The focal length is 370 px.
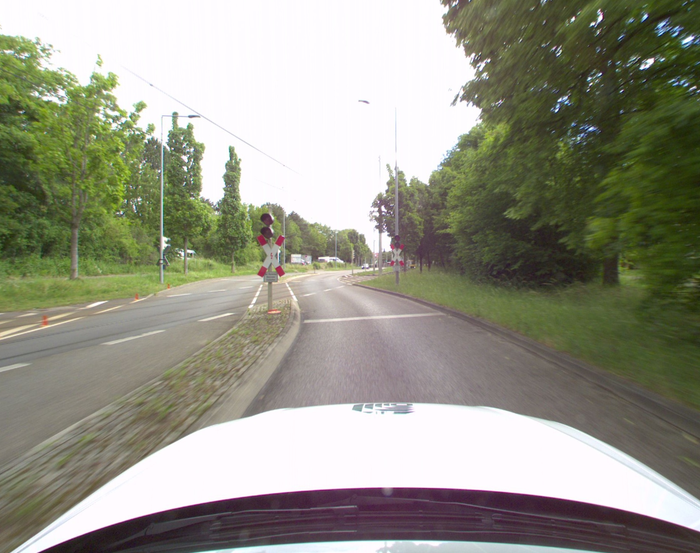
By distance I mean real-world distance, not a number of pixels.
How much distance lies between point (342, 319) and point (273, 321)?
1839mm

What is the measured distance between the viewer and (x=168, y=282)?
23.5m

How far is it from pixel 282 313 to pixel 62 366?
16.7 ft

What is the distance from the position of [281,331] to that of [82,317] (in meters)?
7.43

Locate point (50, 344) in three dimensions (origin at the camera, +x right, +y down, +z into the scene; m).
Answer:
(-6.01, 1.34, 8.08)

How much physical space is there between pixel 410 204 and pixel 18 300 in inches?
854

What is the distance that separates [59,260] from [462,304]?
23.7m

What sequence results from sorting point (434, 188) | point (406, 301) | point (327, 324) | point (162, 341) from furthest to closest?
point (434, 188) > point (406, 301) > point (327, 324) > point (162, 341)

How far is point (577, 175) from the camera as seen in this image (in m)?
9.19

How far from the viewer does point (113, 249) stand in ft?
94.7

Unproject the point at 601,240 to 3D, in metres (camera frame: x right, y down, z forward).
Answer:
(3.19, -0.45, 4.43)

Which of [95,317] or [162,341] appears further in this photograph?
[95,317]

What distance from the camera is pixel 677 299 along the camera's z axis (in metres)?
6.13

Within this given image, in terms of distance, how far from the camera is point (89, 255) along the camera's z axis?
26.2 meters

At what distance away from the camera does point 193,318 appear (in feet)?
37.4

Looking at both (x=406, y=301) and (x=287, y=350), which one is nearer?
(x=287, y=350)

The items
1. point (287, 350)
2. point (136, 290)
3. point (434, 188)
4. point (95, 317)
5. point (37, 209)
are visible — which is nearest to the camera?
point (287, 350)

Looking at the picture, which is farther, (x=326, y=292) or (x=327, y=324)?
(x=326, y=292)

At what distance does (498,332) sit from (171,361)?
19.8 ft

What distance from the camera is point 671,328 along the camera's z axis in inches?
228

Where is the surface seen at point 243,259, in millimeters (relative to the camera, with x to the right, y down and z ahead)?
(-14188, -2300, 51964)

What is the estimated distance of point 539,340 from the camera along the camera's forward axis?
20.0 ft

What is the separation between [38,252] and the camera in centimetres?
2243
